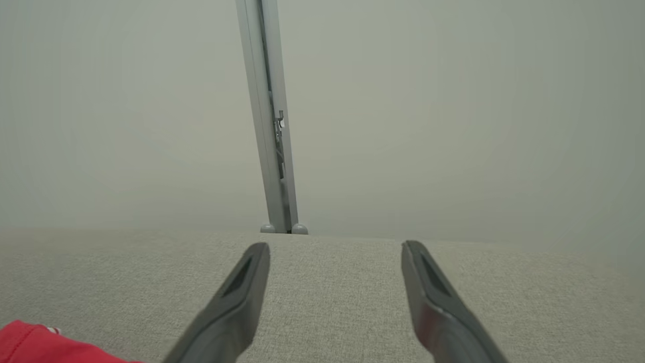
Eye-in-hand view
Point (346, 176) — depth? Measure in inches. 27.1
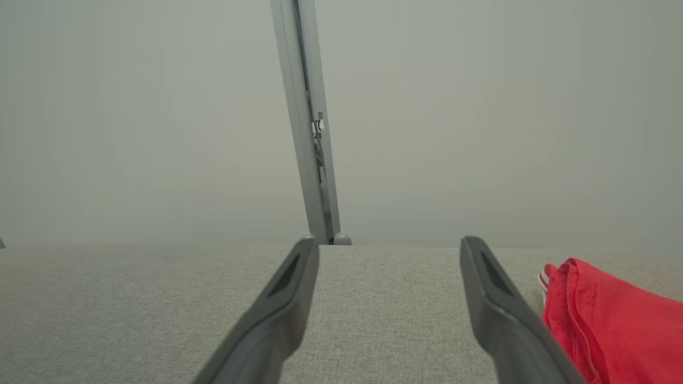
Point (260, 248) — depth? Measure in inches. 19.1
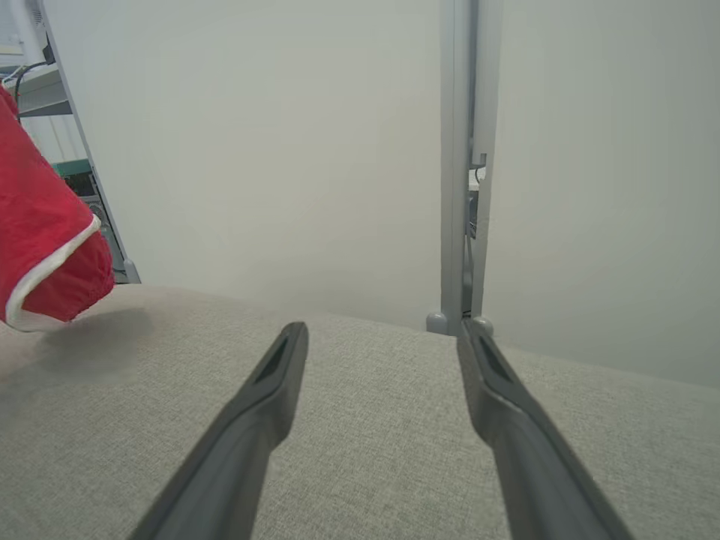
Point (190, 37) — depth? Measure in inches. 27.2
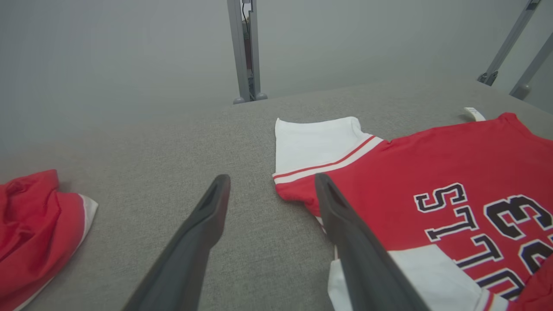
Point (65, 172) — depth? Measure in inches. 10.6
